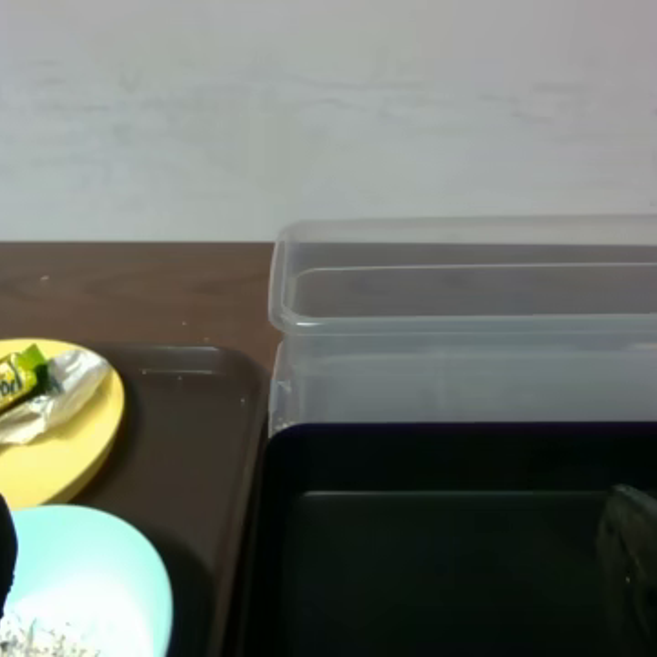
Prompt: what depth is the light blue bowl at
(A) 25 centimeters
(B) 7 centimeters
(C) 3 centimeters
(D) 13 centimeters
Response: A

